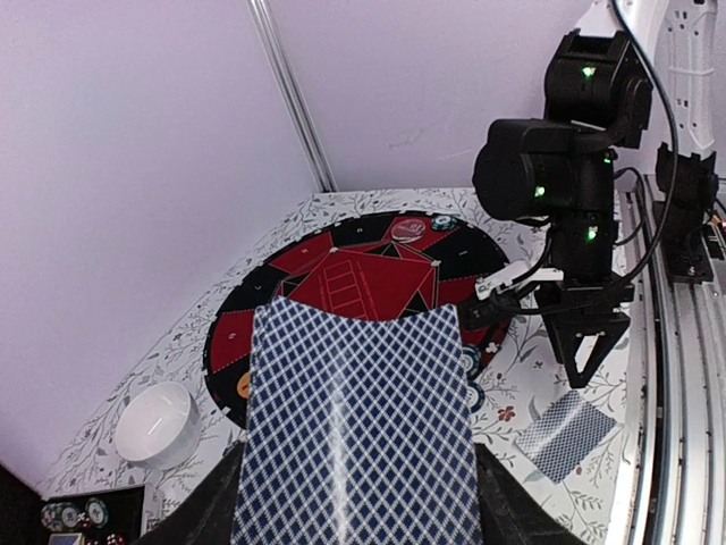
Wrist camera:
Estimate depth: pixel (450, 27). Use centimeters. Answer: Estimated at 61 centimeters.
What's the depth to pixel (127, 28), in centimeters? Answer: Somewhere near 50 centimeters.
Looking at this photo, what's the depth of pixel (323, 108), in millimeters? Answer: Roughly 855 millimeters from the viewpoint.
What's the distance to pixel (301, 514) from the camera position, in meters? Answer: Around 0.07 meters.
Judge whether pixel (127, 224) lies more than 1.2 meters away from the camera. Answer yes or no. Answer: No
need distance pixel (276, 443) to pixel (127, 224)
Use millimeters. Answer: I get 621 millimeters.
